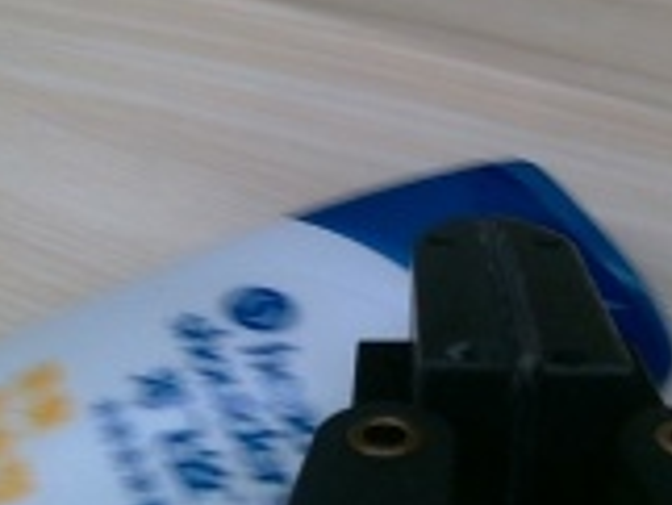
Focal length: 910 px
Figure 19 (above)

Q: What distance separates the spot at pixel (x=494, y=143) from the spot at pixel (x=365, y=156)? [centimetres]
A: 2.5 cm
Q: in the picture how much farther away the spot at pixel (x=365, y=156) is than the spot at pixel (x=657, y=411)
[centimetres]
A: 10.2 cm
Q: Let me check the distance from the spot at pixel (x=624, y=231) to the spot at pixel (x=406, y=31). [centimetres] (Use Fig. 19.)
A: 6.2 cm
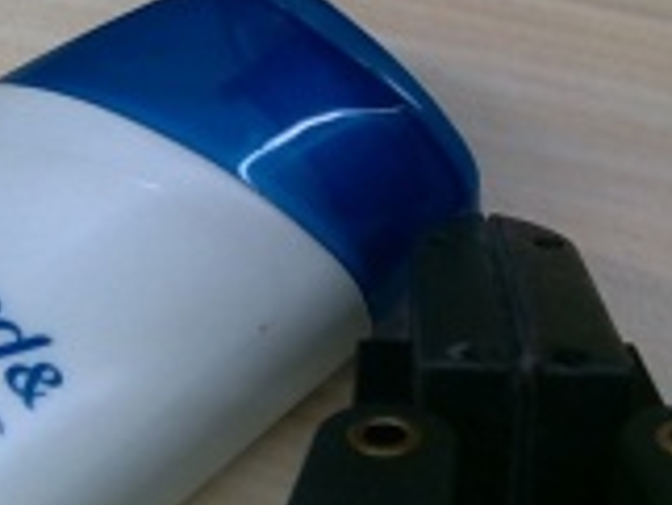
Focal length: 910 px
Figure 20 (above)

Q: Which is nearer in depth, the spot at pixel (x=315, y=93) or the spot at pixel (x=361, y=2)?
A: the spot at pixel (x=315, y=93)
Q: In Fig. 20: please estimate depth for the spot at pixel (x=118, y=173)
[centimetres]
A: 10.2 cm
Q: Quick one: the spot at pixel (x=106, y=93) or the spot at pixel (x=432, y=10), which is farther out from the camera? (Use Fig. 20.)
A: the spot at pixel (x=432, y=10)
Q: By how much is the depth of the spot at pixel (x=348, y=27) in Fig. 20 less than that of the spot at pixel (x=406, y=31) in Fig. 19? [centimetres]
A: 7.5 cm
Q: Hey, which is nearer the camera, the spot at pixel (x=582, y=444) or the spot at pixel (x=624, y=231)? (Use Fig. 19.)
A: the spot at pixel (x=582, y=444)
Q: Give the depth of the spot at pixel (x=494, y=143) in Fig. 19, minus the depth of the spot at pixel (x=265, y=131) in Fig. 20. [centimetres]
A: 6.9 cm
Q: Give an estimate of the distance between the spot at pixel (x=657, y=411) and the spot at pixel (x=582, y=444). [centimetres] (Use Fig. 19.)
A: 0.7 cm
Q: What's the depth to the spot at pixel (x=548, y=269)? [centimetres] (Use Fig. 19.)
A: 9.0 cm
